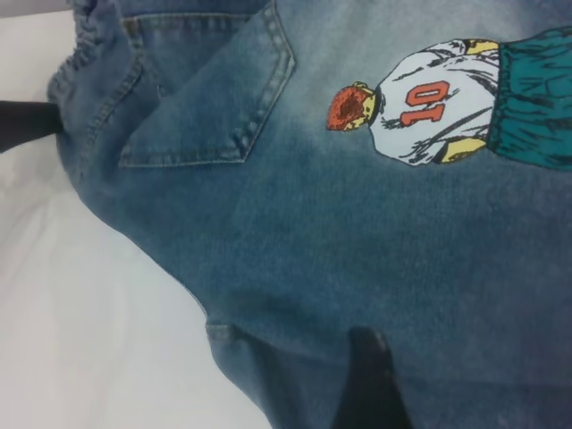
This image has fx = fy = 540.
Please estimate how far the pants located at (357, 250) lies from point (540, 58). Give it in cm. 7.1
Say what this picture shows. A blue denim garment with a printed cartoon figure wearing a number 10 jersey lies on a white surface.
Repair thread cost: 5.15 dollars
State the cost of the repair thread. The repair thread costs 5.15 dollars.
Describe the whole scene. A piece of blue denim clothing is spread over a white surface and fills most of the view. It has a stitched pocket and a colorful printed figure in a white shirt with a red number 10. Dark gripper parts reach in from the left and bottom edges.
What distance separates the pants located at (357, 250) from the camera? Give it in cm. 16.1
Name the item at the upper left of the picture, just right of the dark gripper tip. It is a pocket on a blue denim garment.
What distance separates point (124, 371) from point (498, 31)? Give it in cm. 27.2
